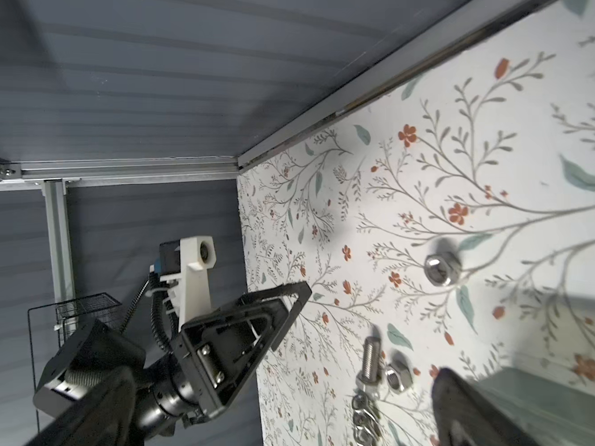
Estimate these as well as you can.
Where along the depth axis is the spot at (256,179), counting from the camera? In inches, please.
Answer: 23.1 in
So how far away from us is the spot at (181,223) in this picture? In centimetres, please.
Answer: 70.5 cm
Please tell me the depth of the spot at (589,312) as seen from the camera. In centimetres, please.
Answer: 17.4 cm
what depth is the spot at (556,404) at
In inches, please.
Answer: 6.7 in
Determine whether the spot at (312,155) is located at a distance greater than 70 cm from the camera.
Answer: no
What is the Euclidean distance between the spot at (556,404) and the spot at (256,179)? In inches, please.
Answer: 19.8 in
